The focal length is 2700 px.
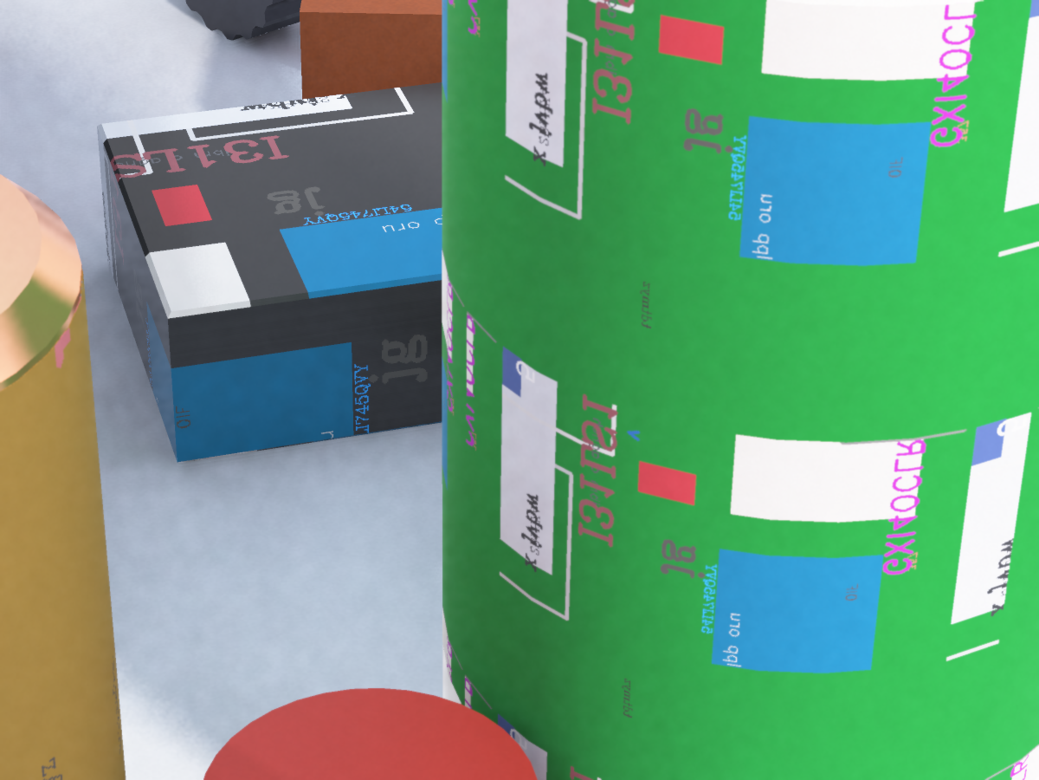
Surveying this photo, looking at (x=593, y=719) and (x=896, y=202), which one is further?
(x=593, y=719)

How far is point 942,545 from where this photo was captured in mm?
312

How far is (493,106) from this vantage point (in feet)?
0.993

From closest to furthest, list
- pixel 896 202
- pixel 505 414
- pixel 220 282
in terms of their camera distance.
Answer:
1. pixel 896 202
2. pixel 505 414
3. pixel 220 282

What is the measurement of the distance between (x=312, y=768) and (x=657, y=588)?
0.050 m

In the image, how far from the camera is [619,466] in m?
0.311

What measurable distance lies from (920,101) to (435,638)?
179 mm

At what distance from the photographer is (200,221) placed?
484mm

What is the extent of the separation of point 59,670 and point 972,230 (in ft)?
0.370

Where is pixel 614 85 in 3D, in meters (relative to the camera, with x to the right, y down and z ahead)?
(0.010, -0.032, 0.286)

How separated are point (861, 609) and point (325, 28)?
25.6 centimetres

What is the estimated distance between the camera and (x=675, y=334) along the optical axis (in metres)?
0.298

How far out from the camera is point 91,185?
559 mm

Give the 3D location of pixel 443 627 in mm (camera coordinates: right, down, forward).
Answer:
(-10, 32, 367)

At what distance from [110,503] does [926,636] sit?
0.615 feet

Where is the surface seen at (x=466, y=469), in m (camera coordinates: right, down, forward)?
(-0.007, 0.010, 0.336)

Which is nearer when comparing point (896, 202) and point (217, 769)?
point (896, 202)

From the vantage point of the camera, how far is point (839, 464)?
30.3 cm

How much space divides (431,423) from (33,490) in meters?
0.199

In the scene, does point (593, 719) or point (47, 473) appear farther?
point (593, 719)

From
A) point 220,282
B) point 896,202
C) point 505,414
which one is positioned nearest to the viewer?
point 896,202

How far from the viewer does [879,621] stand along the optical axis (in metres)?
0.316

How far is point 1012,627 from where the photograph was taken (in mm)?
326
